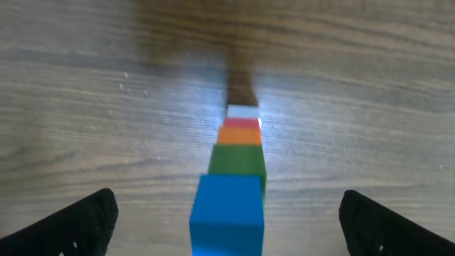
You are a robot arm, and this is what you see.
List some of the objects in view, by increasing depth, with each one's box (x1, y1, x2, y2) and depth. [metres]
- orange block: [217, 126, 262, 145], 0.138 m
- red block: [223, 117, 260, 129], 0.163 m
- blue block: [227, 105, 259, 119], 0.187 m

